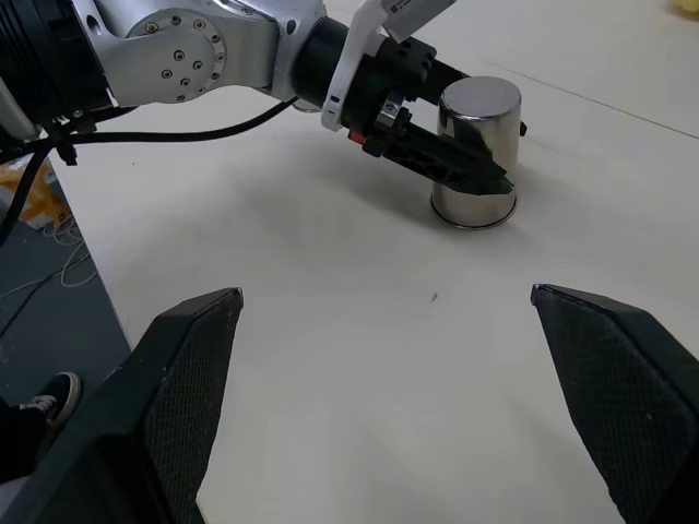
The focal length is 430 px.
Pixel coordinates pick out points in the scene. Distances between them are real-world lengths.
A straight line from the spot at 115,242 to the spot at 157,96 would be 6.1 inches long.
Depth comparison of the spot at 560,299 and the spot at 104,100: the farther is the spot at 104,100.
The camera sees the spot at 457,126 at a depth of 9.4 inches.
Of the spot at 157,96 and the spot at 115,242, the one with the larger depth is the spot at 115,242.
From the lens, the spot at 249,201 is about 13.5 inches away.
